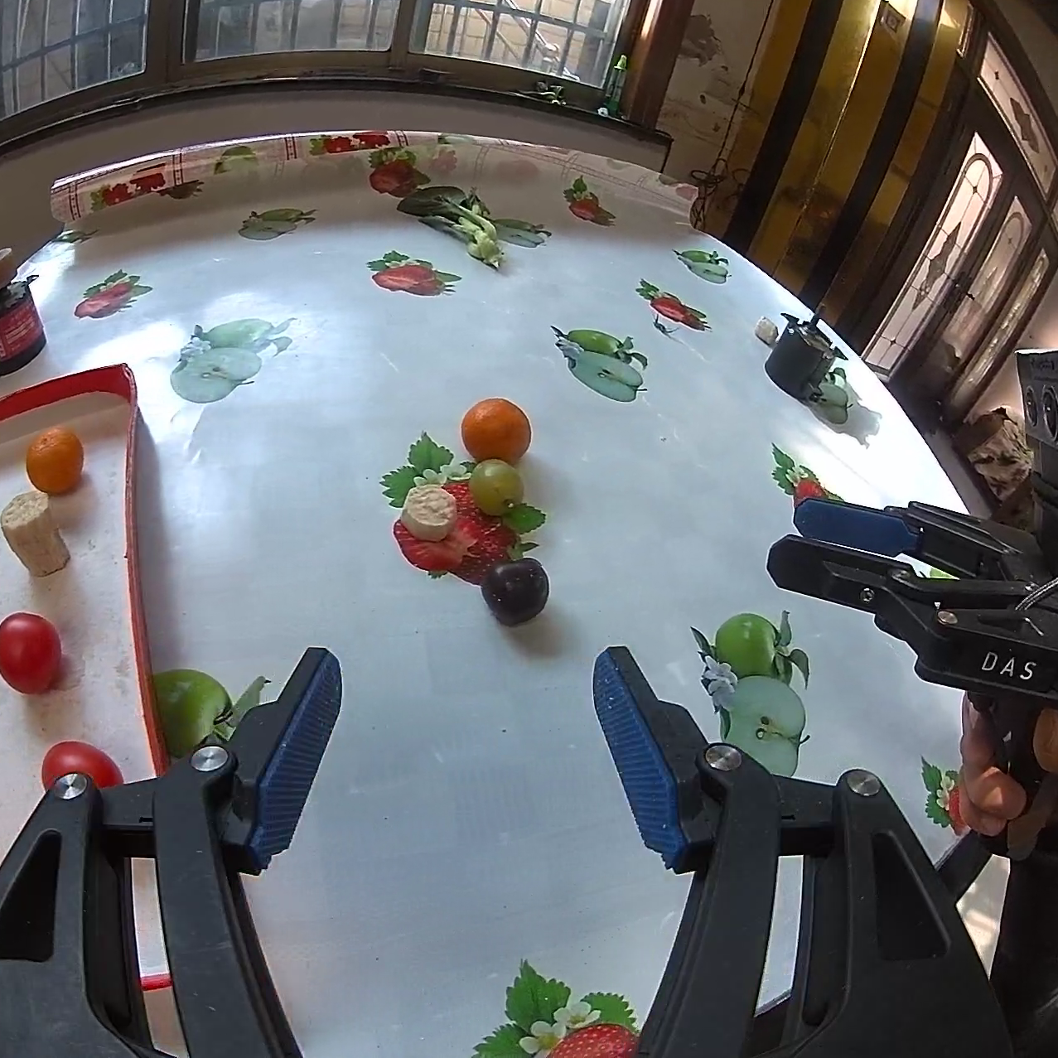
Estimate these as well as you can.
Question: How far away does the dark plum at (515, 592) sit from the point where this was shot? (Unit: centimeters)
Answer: 20.2 cm.

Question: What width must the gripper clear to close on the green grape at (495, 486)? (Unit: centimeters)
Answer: 2.6 cm.

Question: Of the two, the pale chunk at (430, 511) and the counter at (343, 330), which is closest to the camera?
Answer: The pale chunk.

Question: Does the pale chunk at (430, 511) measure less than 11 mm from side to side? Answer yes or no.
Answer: No.

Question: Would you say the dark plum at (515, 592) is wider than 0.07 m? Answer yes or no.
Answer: No.

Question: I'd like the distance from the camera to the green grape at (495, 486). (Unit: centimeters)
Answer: 23.8 cm.

